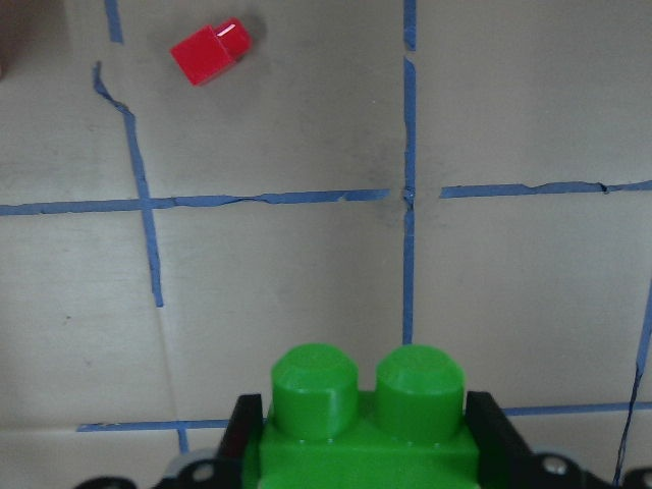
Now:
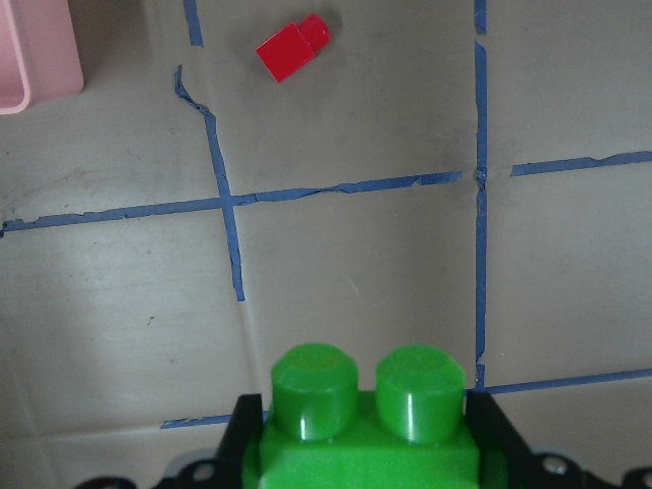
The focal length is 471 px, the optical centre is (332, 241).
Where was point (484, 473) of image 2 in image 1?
on the gripper
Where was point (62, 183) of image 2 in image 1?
out of view
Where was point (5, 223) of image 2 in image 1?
out of view
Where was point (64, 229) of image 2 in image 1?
out of view
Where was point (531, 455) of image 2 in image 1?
on the gripper
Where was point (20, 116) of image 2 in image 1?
out of view
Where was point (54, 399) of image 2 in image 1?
out of view
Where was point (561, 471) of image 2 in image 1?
on the gripper
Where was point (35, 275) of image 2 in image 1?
out of view
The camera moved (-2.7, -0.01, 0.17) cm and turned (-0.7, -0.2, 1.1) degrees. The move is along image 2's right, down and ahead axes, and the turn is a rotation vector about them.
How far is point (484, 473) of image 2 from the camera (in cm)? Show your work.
Match in image 1: it moves with the camera, so can't triangulate
Depth by eye ≈ 13.3 cm
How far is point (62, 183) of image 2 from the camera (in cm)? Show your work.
Match in image 1: out of view, so can't triangulate
Depth by eye ≈ 42.8 cm
